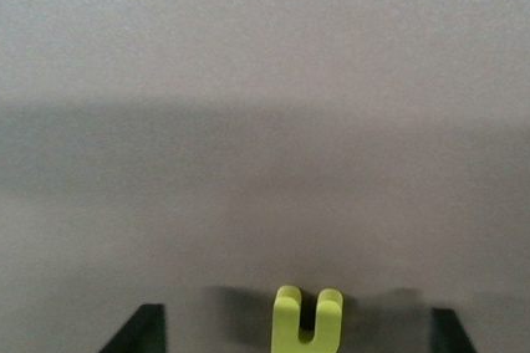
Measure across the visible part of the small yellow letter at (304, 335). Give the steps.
Actual size ≈ 2.2 cm
Edges: (273, 334), (338, 338)
Size in the image = sqrt((338 - 273)^2 + (338 - 334)^2) = 65 px
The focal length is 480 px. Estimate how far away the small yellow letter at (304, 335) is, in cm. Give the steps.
Distance = focal length * actual size / size in the image = 480 * 2.2 / 65 = 16.2 cm
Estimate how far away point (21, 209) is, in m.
0.164
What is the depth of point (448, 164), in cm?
15.4
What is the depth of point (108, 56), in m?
0.151
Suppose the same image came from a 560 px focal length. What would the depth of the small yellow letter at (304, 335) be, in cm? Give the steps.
Distance = focal length * actual size / size in the image = 560 * 2.2 / 65 = 19.0 cm
